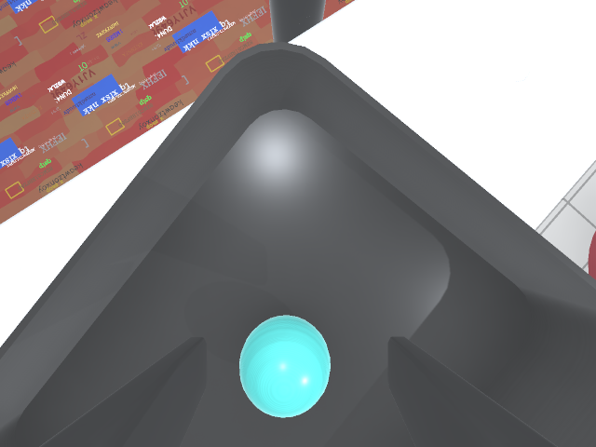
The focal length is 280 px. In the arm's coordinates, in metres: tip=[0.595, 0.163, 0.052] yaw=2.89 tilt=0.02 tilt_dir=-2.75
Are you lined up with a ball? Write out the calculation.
Ball: pixel (284, 366)
Where the gripper would land: (296, 340)
Offset right in the picture ≈ -0.004 m
Offset up in the picture ≈ -0.007 m
Picture right, in the arm's axes = (cos(yaw), sin(yaw)) = (cos(2.89), sin(2.89)) = (-0.969, 0.249)
Picture up, in the arm's axes = (-sin(yaw), cos(yaw)) = (-0.249, -0.969)
Move = offset right * picture right + offset up * picture up = -0.004 * (-0.969, 0.249) + (-0.007) * (-0.249, -0.969) = (0.006, 0.006) m
Goal = tip + move = (0.595, 0.163) + (0.006, 0.006) = (0.601, 0.169) m
Distance to move = sqrt(0.006^2 + 0.006^2) = 0.008 m
Lined up (within 0.02 m)? 0.008 < 0.02, so yes
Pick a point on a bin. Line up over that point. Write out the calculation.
Bin: pixel (317, 248)
Where the gripper would land: (296, 340)
Offset right in the picture ≈ 0.011 m
Offset up in the picture ≈ 0.033 m
Picture right, in the arm's axes = (cos(yaw), sin(yaw)) = (cos(2.89), sin(2.89)) = (-0.969, 0.249)
Picture up, in the arm's axes = (-sin(yaw), cos(yaw)) = (-0.249, -0.969)
Move = offset right * picture right + offset up * picture up = 0.011 * (-0.969, 0.249) + 0.033 * (-0.249, -0.969) = (-0.019, -0.029) m
Goal = tip + move = (0.595, 0.163) + (-0.019, -0.029) = (0.576, 0.134) m
Distance to move = sqrt((-0.019)^2 + (-0.029)^2) = 0.035 m
Lined up before moving (within 0.02 m)? 0.035 >= 0.02, so no
